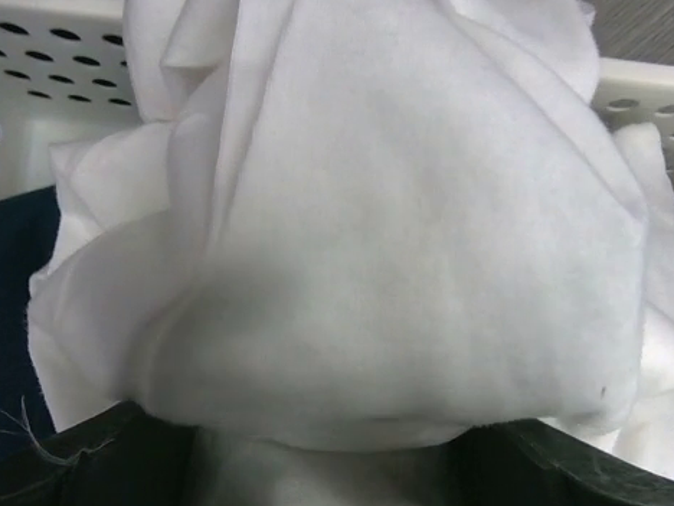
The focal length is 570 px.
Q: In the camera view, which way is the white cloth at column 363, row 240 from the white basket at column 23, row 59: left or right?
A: right
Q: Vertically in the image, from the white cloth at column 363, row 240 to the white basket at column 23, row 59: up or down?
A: up
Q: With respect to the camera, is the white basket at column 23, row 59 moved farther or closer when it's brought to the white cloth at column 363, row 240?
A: closer
